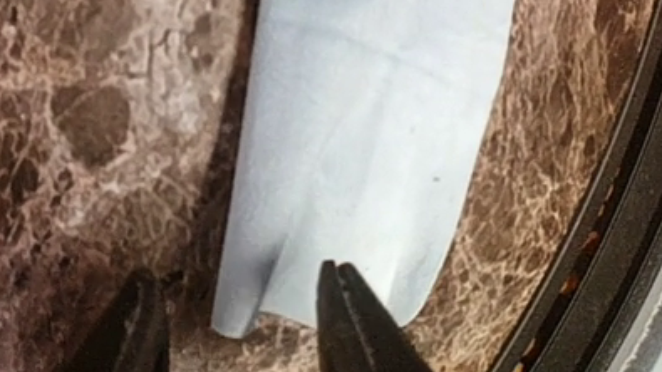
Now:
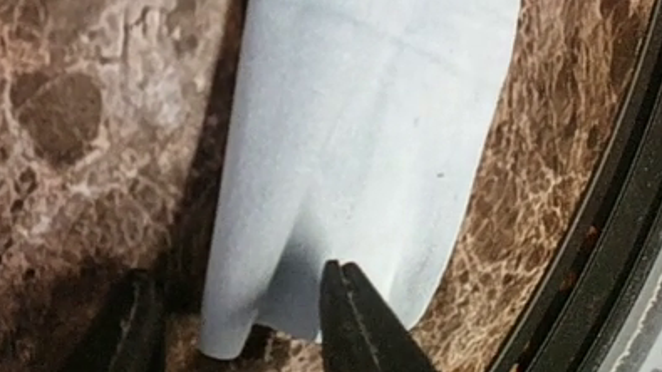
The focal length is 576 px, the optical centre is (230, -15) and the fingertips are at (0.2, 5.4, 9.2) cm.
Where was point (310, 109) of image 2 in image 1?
[310, 117]
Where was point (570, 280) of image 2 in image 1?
[572, 283]
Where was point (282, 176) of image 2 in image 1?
[285, 175]
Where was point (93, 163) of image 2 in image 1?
[121, 164]
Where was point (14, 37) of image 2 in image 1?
[54, 56]
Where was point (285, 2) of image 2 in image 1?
[287, 24]
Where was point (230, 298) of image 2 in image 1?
[239, 288]
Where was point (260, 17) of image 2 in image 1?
[266, 37]
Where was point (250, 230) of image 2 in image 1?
[257, 223]
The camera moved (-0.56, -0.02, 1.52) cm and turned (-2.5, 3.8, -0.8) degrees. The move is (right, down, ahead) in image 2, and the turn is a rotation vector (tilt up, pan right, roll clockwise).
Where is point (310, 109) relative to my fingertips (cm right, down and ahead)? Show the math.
In image 1: (310, 117)
Lens distortion: small
Without the rotation = (310, 117) rotated by (2.5, -3.8, 0.8) degrees = (269, 91)
Disparity in x = 269 - 310 = -41 px
Pixels from centre = 269 - 230 = 39 px
Depth = (focal length × move right - pixels from centre × move ahead) / disparity = (576 × (-0.56) - 39 × 1.52) / (-41) = (-322.56 - 59.28) / (-41) = -381.84 / (-41) = 9.3 cm
Right of the camera = (x - centre x) × depth / focal length = (310 - 230) × 9.3 / 576 = 1.3 cm
Down from the camera = (y - centre y) × depth / focal length = (109 - (-15)) × 9.3 / 576 = 2.0 cm
From the fingertips = (right, down, depth) - fingertips = (1.3, 2.0, 9.3) - (0.2, 5.4, 9.2) = (1.1, -3.4, 0.1) cm
Would the fingertips close on that exact spot? no
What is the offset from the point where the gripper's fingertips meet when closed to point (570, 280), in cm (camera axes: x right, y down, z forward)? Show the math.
In image 1: (572, 283)
Lens distortion: noticeable, but triangulation still works here
Without the rotation = (572, 283) rotated by (2.5, -3.8, 0.8) degrees = (512, 246)
Disparity in x = 512 - 570 = -58 px
Pixels from centre = 512 - 230 = 282 px
Depth = (focal length × move right - pixels from centre × move ahead) / disparity = (576 × (-0.56) - 282 × 1.52) / (-58) = (-322.56 - 428.64) / (-58) = -751.2 / (-58) = 13.0 cm
Right of the camera ≈ 9.8 cm
Down from the camera ≈ 8.5 cm
From the fingertips = (right, down, depth) - fingertips = (9.8, 8.5, 13.0) - (0.2, 5.4, 9.2) = (9.6, 3.1, 3.8) cm
Would the fingertips close on that exact spot? no
